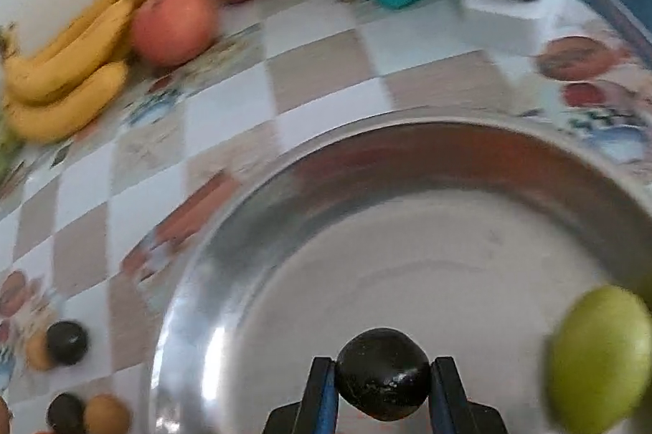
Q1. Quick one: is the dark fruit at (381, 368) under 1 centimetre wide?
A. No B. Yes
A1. A.

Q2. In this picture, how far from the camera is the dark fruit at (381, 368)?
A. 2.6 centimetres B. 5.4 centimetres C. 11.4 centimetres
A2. C.

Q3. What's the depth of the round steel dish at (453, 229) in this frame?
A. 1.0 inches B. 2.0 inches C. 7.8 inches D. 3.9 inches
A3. C.

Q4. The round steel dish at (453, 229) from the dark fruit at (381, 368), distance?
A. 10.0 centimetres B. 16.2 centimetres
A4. A.

